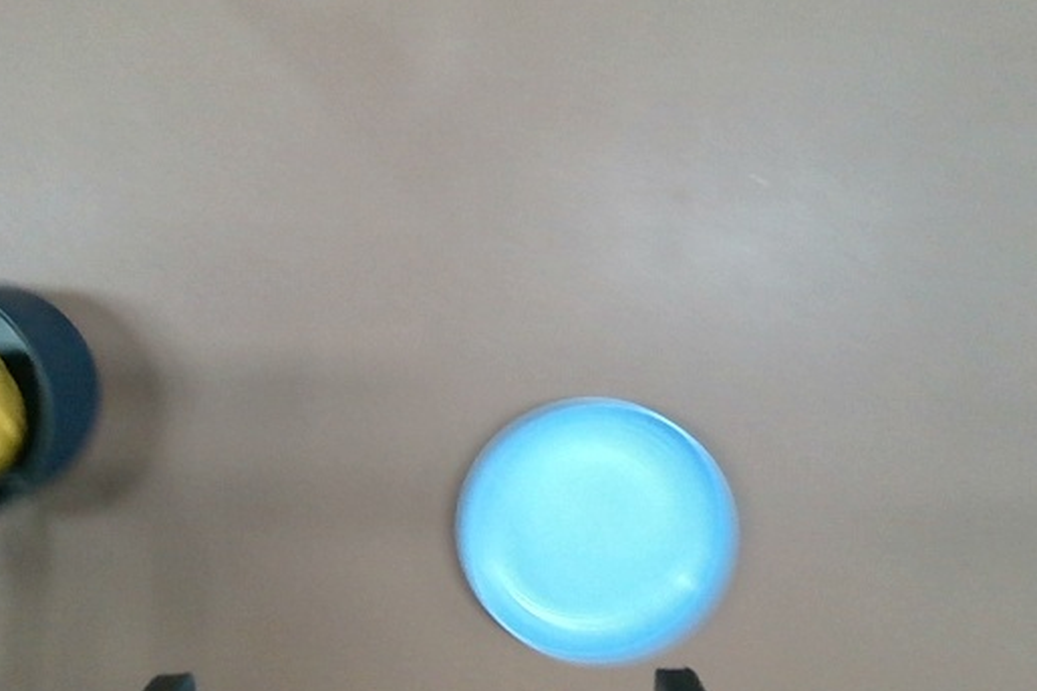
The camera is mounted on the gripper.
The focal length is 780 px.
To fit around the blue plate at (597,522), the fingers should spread 0.21 meters.
